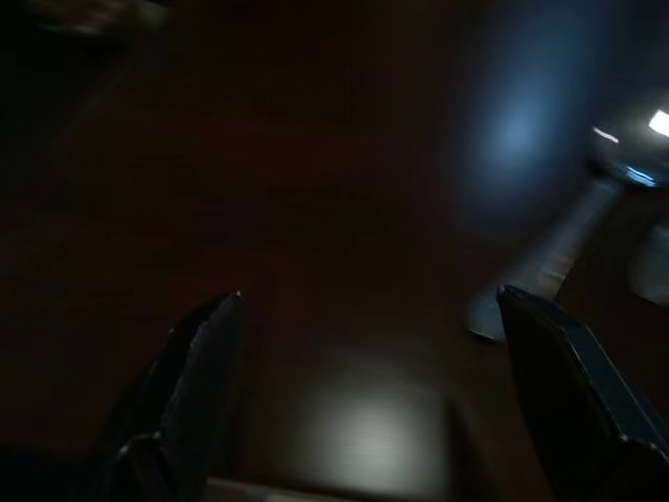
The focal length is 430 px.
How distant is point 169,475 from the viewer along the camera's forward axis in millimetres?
67

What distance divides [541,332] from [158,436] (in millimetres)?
71

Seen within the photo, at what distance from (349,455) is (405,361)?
0.036m

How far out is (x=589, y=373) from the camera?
7.2 centimetres

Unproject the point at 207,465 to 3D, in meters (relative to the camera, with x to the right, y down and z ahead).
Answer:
(-0.025, 0.040, 0.080)

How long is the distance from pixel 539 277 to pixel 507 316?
0.074 m

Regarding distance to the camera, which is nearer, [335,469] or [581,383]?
[581,383]

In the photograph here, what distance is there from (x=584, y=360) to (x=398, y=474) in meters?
0.079

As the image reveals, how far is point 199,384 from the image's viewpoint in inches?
3.05

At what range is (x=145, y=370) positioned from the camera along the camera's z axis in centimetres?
7.6

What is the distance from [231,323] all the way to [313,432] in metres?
0.058

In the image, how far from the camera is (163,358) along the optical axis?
0.254 ft

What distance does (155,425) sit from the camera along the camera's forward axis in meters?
0.064

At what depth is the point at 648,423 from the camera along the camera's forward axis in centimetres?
6.5

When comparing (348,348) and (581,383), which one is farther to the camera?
(348,348)

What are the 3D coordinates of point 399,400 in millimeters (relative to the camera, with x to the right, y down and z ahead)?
(19, 49, 143)

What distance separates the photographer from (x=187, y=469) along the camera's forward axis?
0.234 feet

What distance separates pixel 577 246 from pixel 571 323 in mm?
108

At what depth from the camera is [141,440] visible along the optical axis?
62mm

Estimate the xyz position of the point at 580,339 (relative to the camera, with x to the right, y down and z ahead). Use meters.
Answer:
(0.043, 0.016, 0.078)
